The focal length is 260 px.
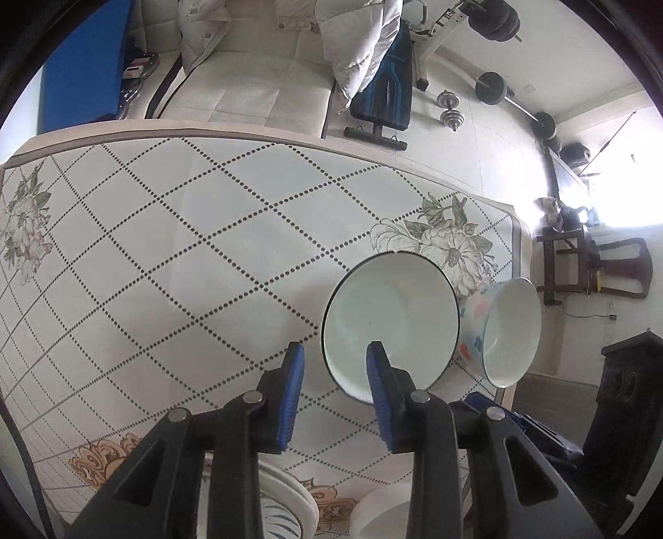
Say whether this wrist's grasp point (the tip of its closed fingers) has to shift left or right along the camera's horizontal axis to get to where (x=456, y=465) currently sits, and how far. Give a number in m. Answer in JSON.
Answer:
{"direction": "right", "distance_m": 0.032}

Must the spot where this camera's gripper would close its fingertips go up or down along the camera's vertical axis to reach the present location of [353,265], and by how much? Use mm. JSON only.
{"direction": "up", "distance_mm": 49}

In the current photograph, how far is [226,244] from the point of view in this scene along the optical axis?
0.191 meters

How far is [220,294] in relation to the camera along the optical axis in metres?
0.189

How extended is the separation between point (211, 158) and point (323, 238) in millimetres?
124

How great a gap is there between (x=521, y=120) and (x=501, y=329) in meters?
2.377

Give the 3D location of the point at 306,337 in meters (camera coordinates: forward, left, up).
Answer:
(0.207, 0.022, -0.046)

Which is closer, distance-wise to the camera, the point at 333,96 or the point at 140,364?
the point at 140,364

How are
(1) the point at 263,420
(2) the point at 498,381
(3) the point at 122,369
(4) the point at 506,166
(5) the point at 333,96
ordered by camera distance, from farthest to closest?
(4) the point at 506,166 → (5) the point at 333,96 → (2) the point at 498,381 → (3) the point at 122,369 → (1) the point at 263,420

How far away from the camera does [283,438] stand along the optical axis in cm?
6.8

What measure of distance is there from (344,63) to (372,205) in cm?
50.9

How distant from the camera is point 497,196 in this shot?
4.017 feet

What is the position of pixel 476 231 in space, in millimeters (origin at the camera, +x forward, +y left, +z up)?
(261, -170, 60)

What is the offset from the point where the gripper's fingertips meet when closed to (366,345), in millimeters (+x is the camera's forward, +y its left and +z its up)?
(90, -30, -22)

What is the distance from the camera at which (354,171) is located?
22.0 centimetres

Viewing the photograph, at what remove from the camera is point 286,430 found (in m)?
0.074

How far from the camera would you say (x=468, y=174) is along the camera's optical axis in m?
1.158

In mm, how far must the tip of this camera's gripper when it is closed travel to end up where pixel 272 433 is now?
66

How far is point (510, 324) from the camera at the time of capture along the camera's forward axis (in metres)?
0.250

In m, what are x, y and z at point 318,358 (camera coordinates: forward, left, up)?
(0.210, 0.012, -0.065)

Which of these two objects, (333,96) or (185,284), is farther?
(333,96)

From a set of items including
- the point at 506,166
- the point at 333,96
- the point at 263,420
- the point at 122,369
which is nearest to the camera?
the point at 263,420

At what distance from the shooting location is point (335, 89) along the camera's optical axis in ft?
1.772

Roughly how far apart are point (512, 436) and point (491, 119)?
2.027 meters

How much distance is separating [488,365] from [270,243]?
275 millimetres

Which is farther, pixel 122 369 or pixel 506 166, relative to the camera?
pixel 506 166

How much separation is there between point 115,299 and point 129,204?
3.35 inches
